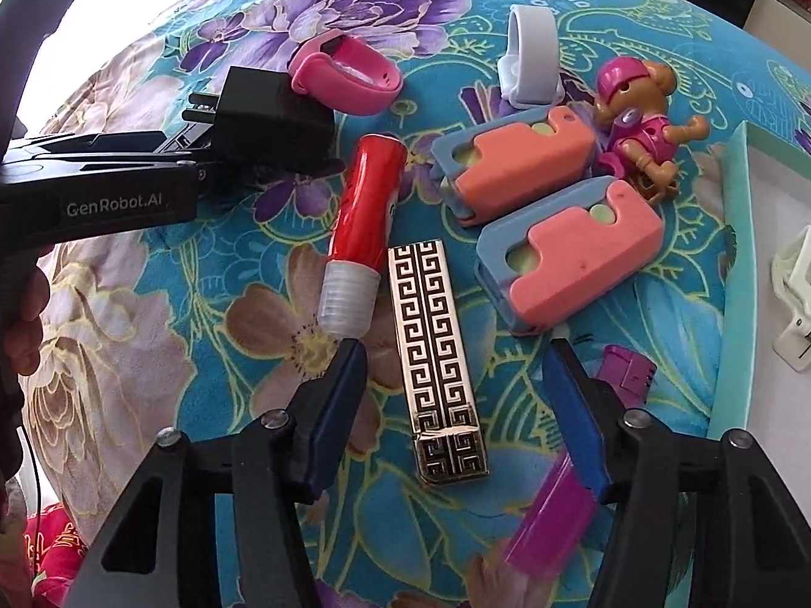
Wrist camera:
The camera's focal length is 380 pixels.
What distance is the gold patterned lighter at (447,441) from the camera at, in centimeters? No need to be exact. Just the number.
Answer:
10
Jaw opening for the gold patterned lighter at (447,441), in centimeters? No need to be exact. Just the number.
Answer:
2
